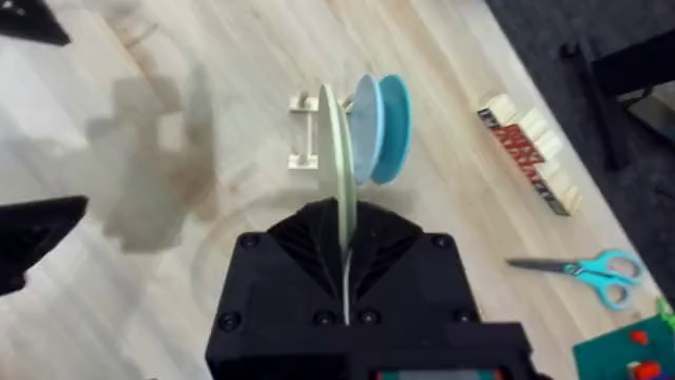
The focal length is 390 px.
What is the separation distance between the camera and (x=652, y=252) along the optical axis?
1586mm

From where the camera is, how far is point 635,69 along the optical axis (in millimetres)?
1285

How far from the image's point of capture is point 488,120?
19.49 inches

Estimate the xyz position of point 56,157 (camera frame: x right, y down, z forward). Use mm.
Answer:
(-311, -29, 420)

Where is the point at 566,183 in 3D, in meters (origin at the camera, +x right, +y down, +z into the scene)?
(0.289, -0.002, 0.495)

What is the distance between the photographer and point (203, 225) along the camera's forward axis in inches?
17.55

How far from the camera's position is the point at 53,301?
0.418m

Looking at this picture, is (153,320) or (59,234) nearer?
(59,234)

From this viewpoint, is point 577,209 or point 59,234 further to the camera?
point 577,209

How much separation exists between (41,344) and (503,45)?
65.2cm

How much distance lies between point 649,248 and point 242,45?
6.016 feet

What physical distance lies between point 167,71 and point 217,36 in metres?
0.070

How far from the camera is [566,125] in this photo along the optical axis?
1.528m

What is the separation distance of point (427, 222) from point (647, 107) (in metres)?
1.485

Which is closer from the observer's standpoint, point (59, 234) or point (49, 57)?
point (59, 234)

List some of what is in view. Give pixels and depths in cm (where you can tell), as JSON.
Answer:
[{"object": "small wooden pegged dish rack", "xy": [311, 131]}, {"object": "pale cream-yellow round plate", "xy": [340, 158]}, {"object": "light blue round plate", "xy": [369, 127], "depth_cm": 38.7}]

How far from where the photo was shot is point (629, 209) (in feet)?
5.150

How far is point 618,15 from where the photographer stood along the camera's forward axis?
156.3 cm
